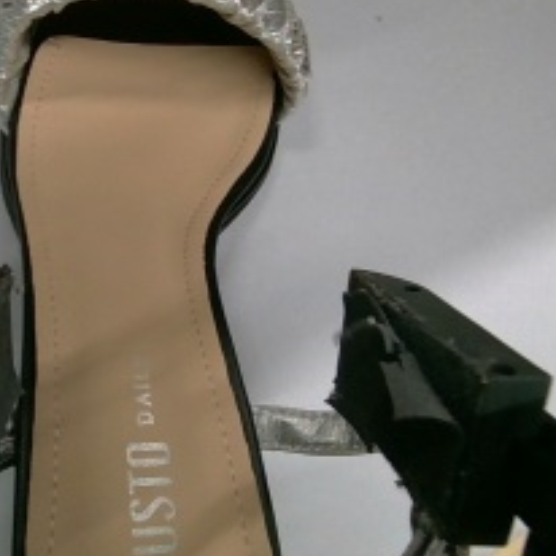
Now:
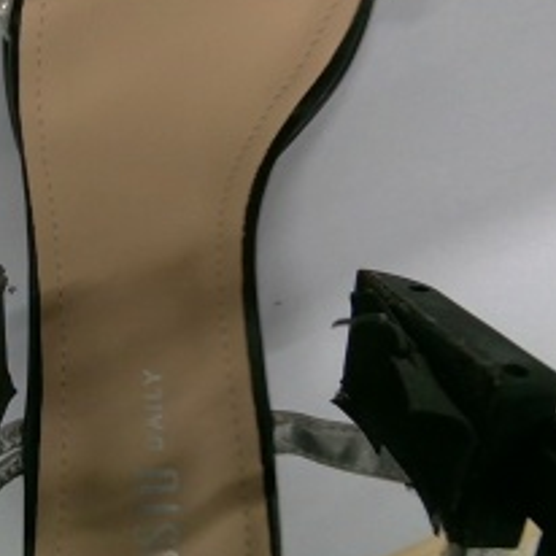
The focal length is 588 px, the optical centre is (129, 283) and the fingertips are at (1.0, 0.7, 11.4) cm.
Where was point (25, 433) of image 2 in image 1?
[17, 426]
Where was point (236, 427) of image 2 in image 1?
[221, 424]
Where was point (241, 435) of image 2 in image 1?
[227, 433]
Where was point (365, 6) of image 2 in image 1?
[273, 127]
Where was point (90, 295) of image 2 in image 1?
[79, 309]
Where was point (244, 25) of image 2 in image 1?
[189, 126]
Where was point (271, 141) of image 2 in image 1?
[217, 206]
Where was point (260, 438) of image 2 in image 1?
[245, 436]
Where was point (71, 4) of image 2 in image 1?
[59, 108]
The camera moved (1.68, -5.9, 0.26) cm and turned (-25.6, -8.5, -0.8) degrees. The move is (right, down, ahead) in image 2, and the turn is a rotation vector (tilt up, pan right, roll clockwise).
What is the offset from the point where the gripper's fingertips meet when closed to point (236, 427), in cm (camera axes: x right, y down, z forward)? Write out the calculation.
Match in image 1: (221, 424)
Lens distortion: small
Corrected for the turn = (221, 424) rotated by (25.6, 8.5, 0.8) degrees = (314, 158)
Parallax in y = 158 − 427 = -269 px
Pixels from centre = 158 − 283 = -125 px
Depth = (focal length × move down − pixels from centre × move ahead) ÷ parallax = (588 × (-5.9) − (-125) × 0.26) ÷ (-269) = (-3469.2 − (-32.5)) ÷ (-269) = -3436.7 ÷ (-269) = 12.8 cm
Right of the camera = (x − centre x) × depth ÷ focal length = (236 − 129) × 12.8 ÷ 588 = 2.3 cm
Down from the camera = (y − centre y) × depth ÷ focal length = (427 − 283) × 12.8 ÷ 588 = 3.1 cm
From the fingertips = (right, down, depth) − fingertips = (2.3, 3.1, 12.8) − (1.0, 0.7, 11.4) = (1.3, 2.4, 1.4) cm
Between the fingers? no
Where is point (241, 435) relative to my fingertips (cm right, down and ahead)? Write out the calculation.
Match in image 1: (227, 433)
Lens distortion: small
Corrected for the turn = (227, 433) rotated by (25.6, 8.5, 0.8) degrees = (319, 168)
Parallax in y = 168 − 435 = -267 px
Pixels from centre = 168 − 283 = -115 px
Depth = (focal length × move down − pixels from centre × move ahead) ÷ parallax = (588 × (-5.9) − (-115) × 0.26) ÷ (-267) = (-3469.2 − (-29.9)) ÷ (-267) = -3439.3 ÷ (-267) = 12.9 cm
Right of the camera = (x − centre x) × depth ÷ focal length = (241 − 129) × 12.9 ÷ 588 = 2.5 cm
Down from the camera = (y − centre y) × depth ÷ focal length = (435 − 283) × 12.9 ÷ 588 = 3.3 cm
From the fingertips = (right, down, depth) − fingertips = (2.5, 3.3, 12.9) − (1.0, 0.7, 11.4) = (1.5, 2.6, 1.5) cm
Between the fingers? no
